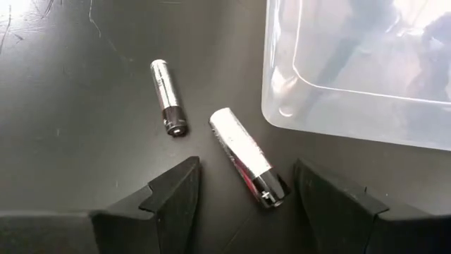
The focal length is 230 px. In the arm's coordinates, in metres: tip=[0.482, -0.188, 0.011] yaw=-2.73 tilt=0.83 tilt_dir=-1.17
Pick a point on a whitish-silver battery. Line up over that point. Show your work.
Whitish-silver battery: at (246, 156)
Going straight down, the gripper lands at: (248, 168)
Offset right in the picture ≈ -0.001 m
Offset up in the picture ≈ 0.002 m
Picture right, in the arm's axes = (cos(yaw), sin(yaw)) = (cos(-2.73), sin(-2.73)) = (-0.916, -0.400)
Picture up, in the arm's axes = (-sin(yaw), cos(yaw)) = (0.400, -0.916)
Move = offset right · picture right + offset up · picture up = -0.001 · (-0.916, -0.400) + 0.002 · (0.400, -0.916) = (0.002, -0.001) m
Target = tip + move = (0.482, -0.188) + (0.002, -0.001) = (0.484, -0.189) m
Distance to move = √(0.002² + (-0.001)²) = 0.002 m
Lined up to begin with (within 0.02 m)? 0.002 < 0.02, so yes
